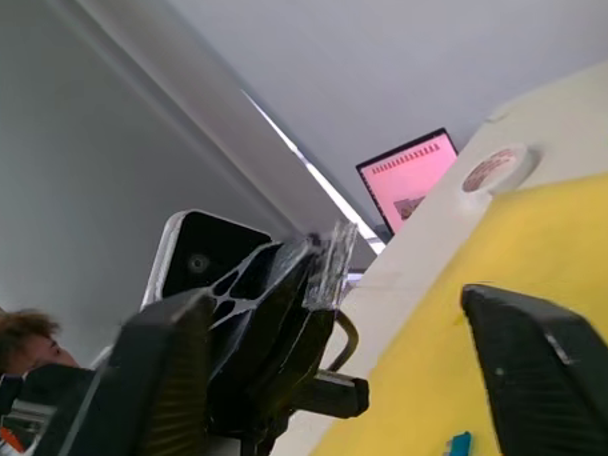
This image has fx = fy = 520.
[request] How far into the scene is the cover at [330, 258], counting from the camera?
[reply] From the viewpoint of this photo, the cover at [330, 258] is 11.9 cm away.
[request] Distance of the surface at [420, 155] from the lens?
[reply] From the viewpoint of this photo, the surface at [420, 155] is 121.0 cm away.
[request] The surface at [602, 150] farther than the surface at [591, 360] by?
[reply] Seen from the camera, the surface at [602, 150] lies further off than the surface at [591, 360] by about 50.0 cm.
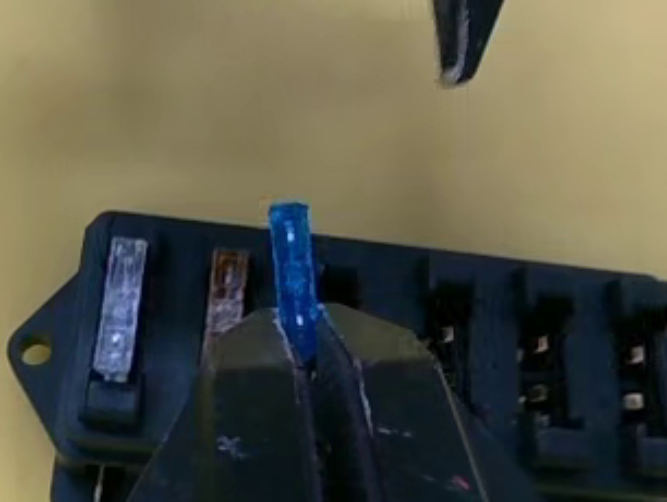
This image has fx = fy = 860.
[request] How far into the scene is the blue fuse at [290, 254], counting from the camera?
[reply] From the viewpoint of this photo, the blue fuse at [290, 254] is 10.3 cm away.
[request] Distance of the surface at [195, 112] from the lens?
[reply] From the viewpoint of this photo, the surface at [195, 112] is 15.6 cm away.
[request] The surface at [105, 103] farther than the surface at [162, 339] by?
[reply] Seen from the camera, the surface at [105, 103] lies further off than the surface at [162, 339] by about 3.4 cm.
